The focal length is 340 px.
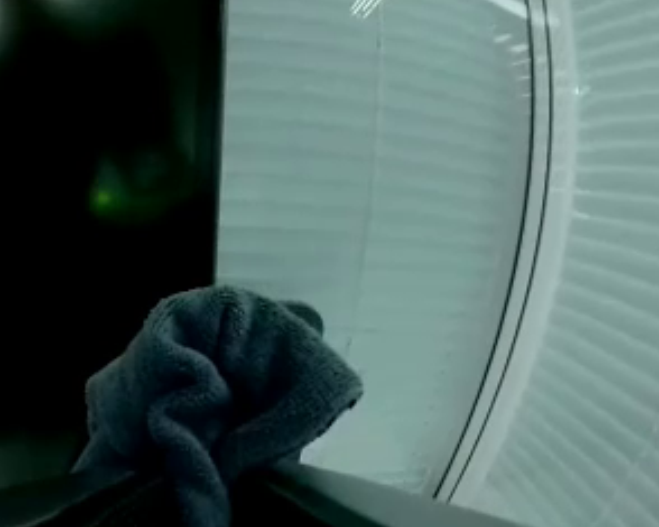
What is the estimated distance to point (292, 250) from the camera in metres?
0.30

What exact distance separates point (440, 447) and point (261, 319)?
40.9cm

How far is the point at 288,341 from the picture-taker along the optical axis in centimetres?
10.0

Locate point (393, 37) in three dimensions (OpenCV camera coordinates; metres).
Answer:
(0.069, -0.202, 0.292)

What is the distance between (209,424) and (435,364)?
1.091ft

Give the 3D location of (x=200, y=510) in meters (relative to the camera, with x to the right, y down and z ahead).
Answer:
(-0.030, 0.068, 0.074)

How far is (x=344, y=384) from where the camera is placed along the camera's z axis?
0.10 m

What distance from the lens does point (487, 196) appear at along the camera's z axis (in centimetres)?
35.4

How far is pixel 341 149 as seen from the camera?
0.30 m

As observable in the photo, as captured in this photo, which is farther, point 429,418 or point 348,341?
point 429,418

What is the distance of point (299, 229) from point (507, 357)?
285mm

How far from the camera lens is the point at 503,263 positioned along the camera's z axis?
0.38 m

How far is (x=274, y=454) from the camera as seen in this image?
0.09m

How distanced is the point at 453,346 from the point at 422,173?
185 mm

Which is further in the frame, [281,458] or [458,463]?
[458,463]

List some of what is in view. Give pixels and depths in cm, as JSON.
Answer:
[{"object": "bunched cloth", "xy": [216, 366], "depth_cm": 9.2}]

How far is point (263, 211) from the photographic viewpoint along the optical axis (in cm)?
28.6

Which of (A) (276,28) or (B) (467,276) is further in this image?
(B) (467,276)
